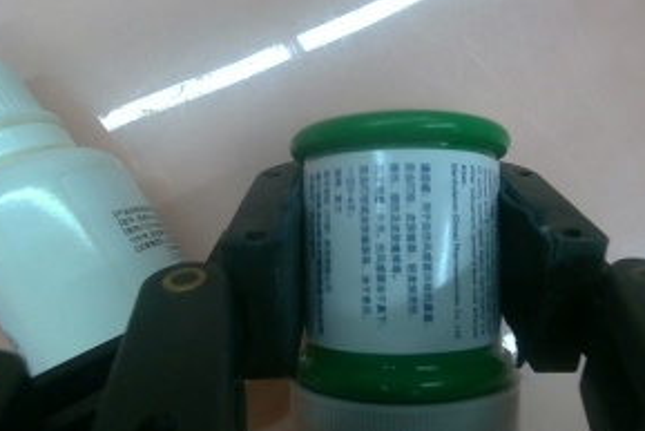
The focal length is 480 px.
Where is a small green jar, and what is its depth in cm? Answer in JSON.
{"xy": [405, 396], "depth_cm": 6.8}
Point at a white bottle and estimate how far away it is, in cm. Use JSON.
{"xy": [56, 237], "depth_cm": 7.5}
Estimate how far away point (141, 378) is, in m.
0.050
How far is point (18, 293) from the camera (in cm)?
7.4
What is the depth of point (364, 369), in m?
0.070
